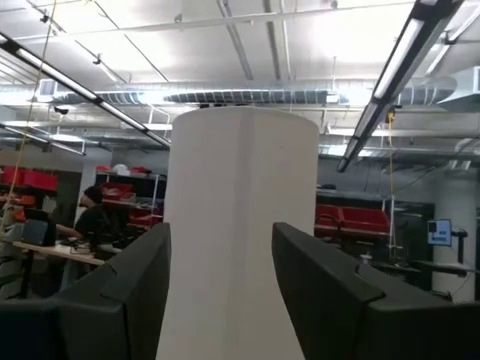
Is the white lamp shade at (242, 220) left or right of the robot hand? Right.
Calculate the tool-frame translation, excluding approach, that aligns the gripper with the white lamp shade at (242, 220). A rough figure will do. 3 centimeters to the right / 7 centimeters down.
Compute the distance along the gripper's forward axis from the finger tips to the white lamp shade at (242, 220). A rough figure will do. Roughly 16 centimeters.
